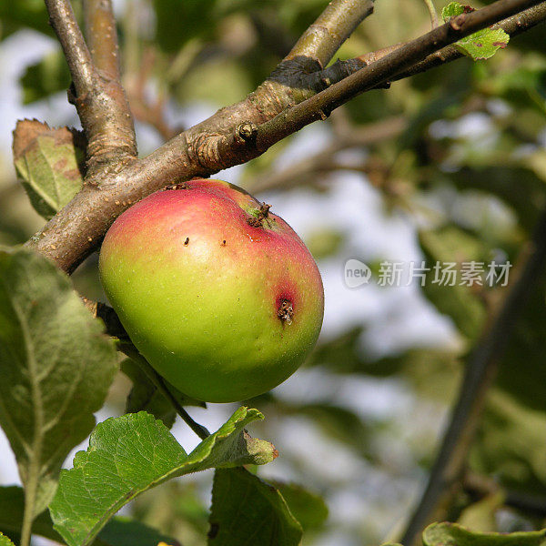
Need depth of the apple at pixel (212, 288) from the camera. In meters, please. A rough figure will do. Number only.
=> 0.28
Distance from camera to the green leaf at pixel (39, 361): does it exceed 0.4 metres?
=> No
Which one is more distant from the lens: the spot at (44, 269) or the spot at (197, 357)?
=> spot at (197, 357)
